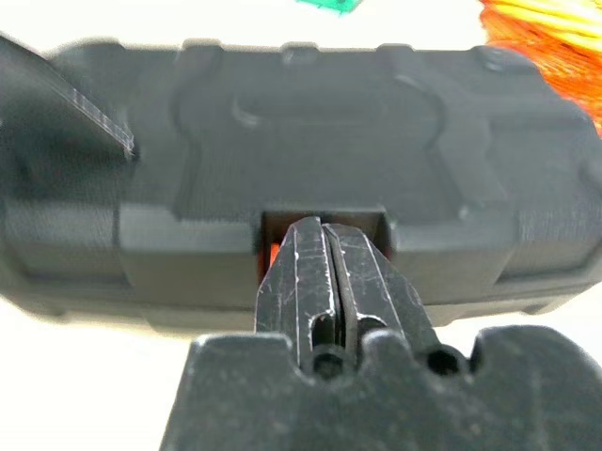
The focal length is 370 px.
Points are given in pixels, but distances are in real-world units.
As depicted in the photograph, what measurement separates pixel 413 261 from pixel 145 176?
83mm

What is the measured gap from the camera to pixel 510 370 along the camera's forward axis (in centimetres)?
4.8

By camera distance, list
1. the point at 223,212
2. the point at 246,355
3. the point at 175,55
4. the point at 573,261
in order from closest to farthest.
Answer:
the point at 246,355
the point at 223,212
the point at 573,261
the point at 175,55

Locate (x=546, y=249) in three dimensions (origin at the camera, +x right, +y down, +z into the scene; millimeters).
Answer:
(80, 8, 117)

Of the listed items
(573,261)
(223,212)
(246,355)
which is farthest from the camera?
(573,261)

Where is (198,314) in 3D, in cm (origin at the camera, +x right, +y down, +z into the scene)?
(-3.3, 3.1, 12.7)

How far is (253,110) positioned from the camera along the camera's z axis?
0.14 metres

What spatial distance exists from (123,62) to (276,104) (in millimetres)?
70

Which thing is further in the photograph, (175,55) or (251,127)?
(175,55)

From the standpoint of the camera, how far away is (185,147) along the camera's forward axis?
121 mm

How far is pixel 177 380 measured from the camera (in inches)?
5.03

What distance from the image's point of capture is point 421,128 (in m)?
0.14

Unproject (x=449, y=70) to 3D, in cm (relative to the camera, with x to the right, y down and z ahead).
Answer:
(7.3, -7.3, 17.5)

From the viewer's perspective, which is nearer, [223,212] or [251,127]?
[223,212]

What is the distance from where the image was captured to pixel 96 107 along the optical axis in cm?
11.2

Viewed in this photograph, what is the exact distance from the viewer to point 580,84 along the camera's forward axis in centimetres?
22.0

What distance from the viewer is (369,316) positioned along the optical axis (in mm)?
62

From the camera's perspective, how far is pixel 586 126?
0.491 feet

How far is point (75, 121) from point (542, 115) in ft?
0.57

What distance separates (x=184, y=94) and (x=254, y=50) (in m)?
0.05

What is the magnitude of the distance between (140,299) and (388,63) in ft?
0.49

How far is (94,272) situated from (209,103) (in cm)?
7.3

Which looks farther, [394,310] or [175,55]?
[175,55]
